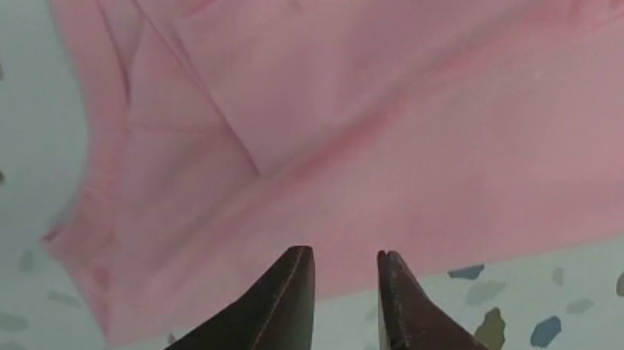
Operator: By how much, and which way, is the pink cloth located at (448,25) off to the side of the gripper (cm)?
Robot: right 3.2 centimeters
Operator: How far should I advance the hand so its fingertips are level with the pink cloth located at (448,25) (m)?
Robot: 0.083 meters
